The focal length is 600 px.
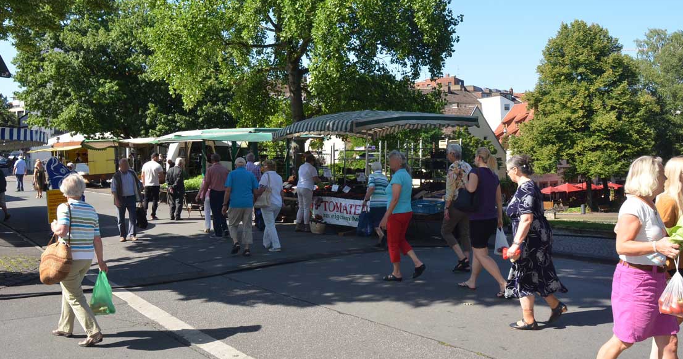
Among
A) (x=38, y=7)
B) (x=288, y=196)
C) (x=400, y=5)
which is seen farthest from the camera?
(x=400, y=5)

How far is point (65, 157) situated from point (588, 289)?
3915 centimetres

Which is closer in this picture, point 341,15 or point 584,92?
point 341,15

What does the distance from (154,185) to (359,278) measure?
9.37 metres

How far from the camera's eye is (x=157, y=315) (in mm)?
6669

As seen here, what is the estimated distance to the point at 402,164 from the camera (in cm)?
821

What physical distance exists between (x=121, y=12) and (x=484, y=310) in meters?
37.7

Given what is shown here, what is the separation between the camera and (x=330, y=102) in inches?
822

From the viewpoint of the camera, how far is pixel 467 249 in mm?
8955

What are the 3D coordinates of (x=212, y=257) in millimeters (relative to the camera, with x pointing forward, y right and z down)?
(10374, -2260, 1359)

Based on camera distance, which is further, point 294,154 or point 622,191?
point 622,191

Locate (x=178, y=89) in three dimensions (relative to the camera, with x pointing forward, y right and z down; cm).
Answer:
(2164, -596, -326)

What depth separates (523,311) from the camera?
19.2 feet

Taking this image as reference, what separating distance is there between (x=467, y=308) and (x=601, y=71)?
48.2m

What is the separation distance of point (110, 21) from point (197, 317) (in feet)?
118

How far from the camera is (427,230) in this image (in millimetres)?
13511

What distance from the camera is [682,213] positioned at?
467 cm

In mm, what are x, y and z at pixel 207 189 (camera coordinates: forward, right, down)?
(12662, -2864, 210)

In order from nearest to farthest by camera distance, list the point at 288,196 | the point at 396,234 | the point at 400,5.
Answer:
the point at 396,234, the point at 288,196, the point at 400,5

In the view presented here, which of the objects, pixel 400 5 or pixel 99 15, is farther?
pixel 99 15

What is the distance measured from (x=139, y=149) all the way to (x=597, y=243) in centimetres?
3236

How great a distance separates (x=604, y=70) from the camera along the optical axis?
4906 cm

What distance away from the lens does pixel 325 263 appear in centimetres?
972
